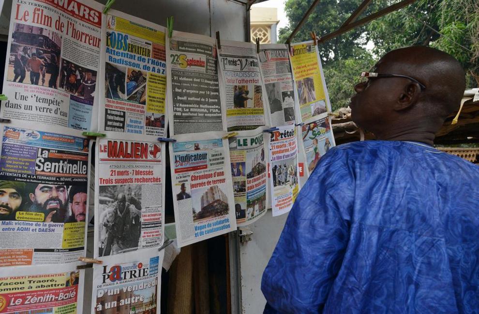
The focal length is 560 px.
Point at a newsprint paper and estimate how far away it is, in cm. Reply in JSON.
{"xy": [128, 195], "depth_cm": 173.9}
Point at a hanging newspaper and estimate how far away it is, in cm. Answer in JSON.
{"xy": [133, 76], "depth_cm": 178.8}
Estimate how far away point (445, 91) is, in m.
1.363
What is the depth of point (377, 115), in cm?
140.7
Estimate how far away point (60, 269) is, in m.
1.589
